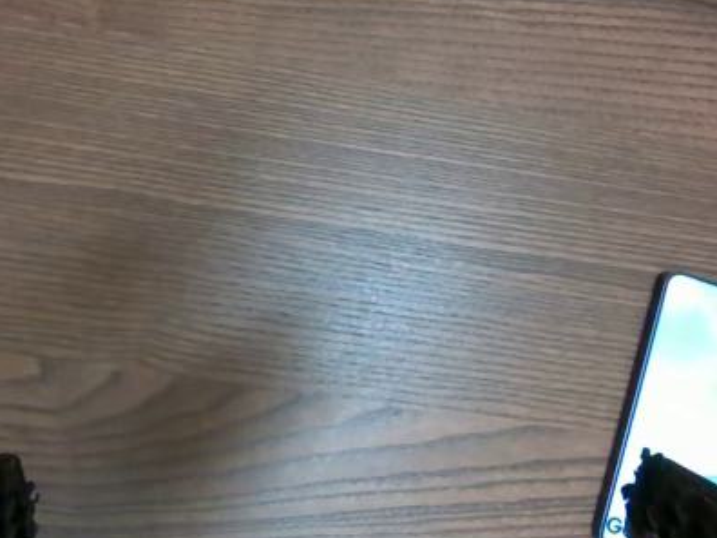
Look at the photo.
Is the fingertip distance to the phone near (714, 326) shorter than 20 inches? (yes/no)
yes

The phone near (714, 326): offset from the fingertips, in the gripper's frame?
right: 8.8 inches, then down: 3.7 inches, then forward: 8.4 inches

